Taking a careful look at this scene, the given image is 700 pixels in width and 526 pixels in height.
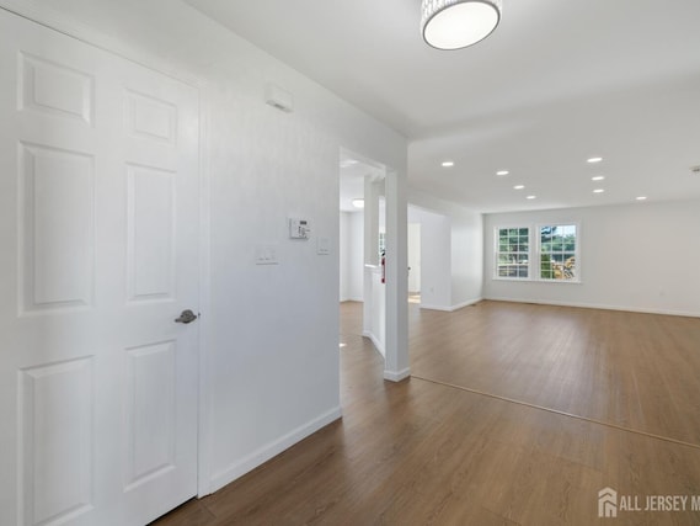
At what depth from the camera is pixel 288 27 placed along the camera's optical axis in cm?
181

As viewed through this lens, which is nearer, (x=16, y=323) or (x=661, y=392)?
(x=16, y=323)

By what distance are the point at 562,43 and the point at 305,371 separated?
100 inches

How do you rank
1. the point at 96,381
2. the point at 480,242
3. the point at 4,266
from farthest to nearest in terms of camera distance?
the point at 480,242 → the point at 96,381 → the point at 4,266

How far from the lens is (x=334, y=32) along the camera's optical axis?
1858mm

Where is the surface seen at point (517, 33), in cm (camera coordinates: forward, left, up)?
(187, -91, 125)

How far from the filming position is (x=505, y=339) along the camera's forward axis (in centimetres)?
522

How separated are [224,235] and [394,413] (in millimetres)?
1956

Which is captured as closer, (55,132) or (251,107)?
(55,132)

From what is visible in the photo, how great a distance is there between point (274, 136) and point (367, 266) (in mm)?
3439

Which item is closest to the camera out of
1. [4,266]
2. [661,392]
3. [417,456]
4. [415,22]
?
[4,266]

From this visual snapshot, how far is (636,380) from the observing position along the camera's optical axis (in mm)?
3588

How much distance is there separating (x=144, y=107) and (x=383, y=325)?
138 inches

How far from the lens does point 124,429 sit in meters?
1.40

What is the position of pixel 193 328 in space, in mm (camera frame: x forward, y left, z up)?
(1650, 790, -329)

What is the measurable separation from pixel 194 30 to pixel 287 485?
96.4 inches

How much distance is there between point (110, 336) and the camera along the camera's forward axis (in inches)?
53.2

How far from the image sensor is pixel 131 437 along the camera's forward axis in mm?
1425

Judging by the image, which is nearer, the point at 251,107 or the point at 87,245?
the point at 87,245

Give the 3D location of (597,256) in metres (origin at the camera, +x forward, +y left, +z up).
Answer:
(8.25, -5.87, 0.15)

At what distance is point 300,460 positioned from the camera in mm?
2060

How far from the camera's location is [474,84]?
244 cm

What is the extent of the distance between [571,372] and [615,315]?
478cm
